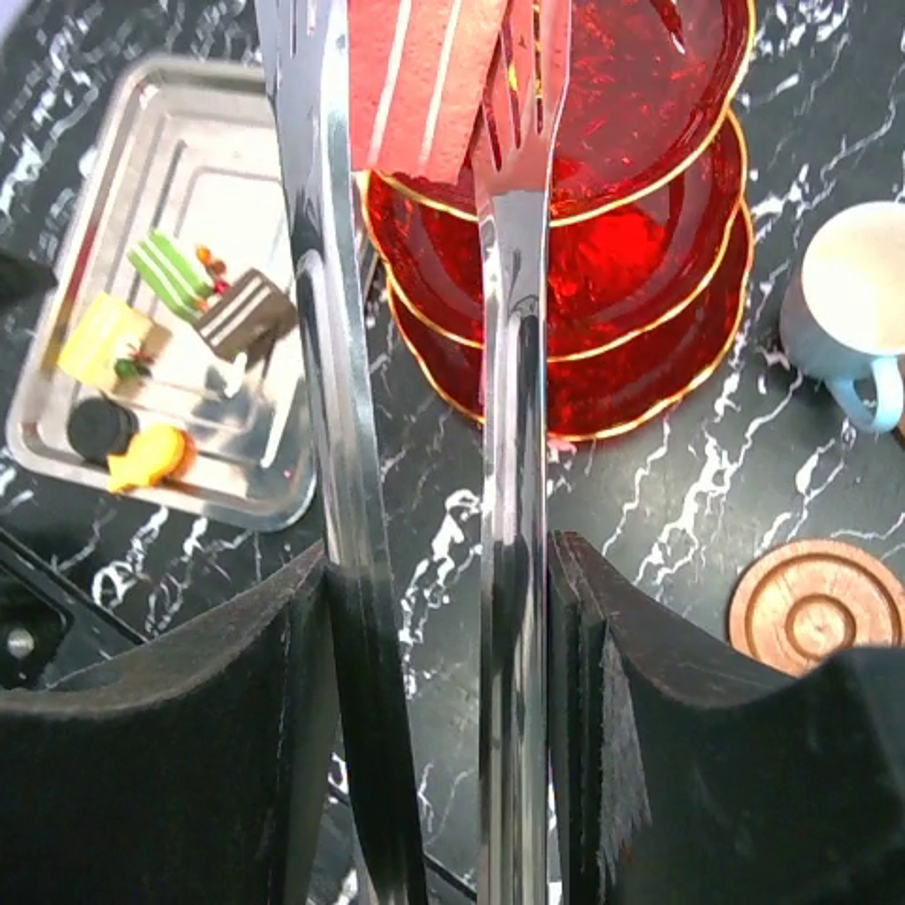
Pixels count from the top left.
Operator: Would the yellow sweet at (153, 453) mostly fit inside a crop of the image's right half?
Robot: no
Operator: Facing the lens head-on, would the yellow sweet at (153, 453) be off to your left or right?
Robot: right
